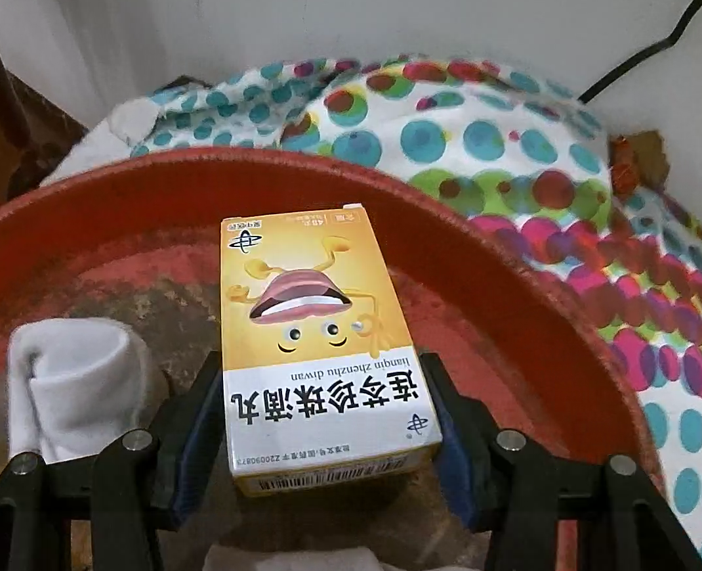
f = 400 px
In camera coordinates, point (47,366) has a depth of 0.087 m.
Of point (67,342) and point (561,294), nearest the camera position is point (67,342).
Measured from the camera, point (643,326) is 0.179 m away.
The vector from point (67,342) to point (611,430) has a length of 0.179 m.
